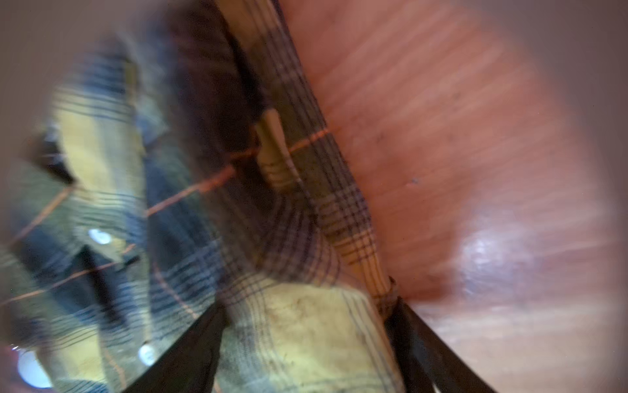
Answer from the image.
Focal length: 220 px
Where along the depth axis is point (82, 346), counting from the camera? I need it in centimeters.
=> Around 15.8 centimeters.
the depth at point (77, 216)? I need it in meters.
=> Estimated at 0.128 meters.
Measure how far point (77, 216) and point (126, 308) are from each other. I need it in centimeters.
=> Roughly 6.0 centimeters in a straight line.
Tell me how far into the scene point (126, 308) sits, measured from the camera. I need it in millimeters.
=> Roughly 141 millimeters from the viewpoint.
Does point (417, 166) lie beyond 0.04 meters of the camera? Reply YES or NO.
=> YES
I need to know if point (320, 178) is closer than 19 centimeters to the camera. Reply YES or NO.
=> YES
